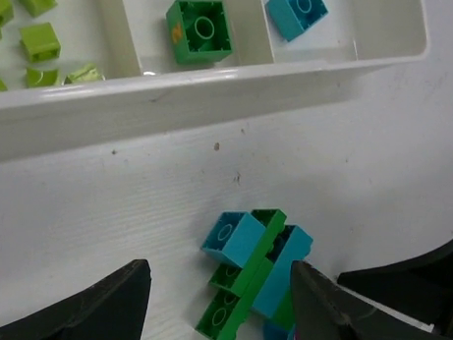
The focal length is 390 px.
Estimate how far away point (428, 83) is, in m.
0.381
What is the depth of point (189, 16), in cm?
23.2
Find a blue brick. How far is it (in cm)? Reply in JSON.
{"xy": [234, 237], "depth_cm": 24.1}
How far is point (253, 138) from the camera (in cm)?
28.1
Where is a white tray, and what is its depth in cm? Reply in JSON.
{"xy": [110, 26], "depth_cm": 21.7}
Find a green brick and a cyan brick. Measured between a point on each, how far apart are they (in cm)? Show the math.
Green brick: pixel (232, 279), depth ≈ 24.8 cm
Cyan brick: pixel (293, 244), depth ≈ 26.3 cm
Offset in the image plane ≈ 4.7 cm
Depth offset = 26.3 - 24.8 = 1.5 cm
Distance = √(offset in the image plane² + depth offset²) = √(4.7² + 1.5²) = 4.9 cm
